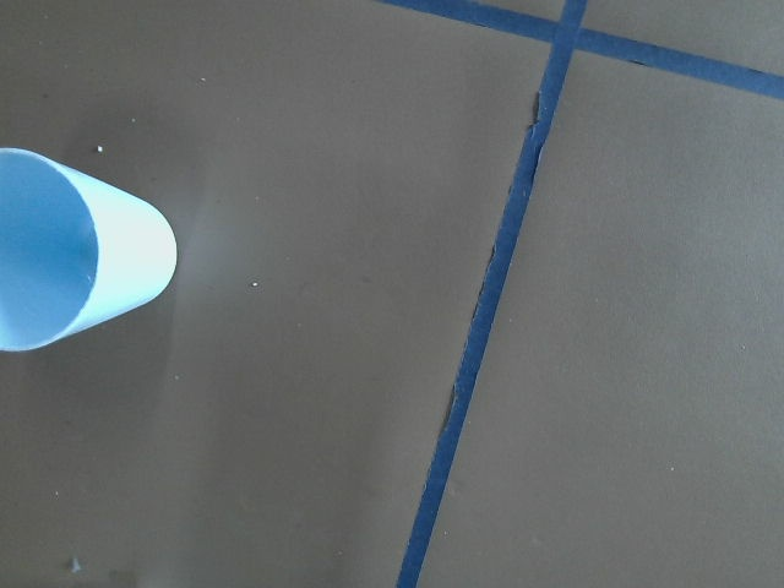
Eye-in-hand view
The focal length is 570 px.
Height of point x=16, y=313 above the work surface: 6 cm
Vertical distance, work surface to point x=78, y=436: 0 cm
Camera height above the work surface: 29 cm
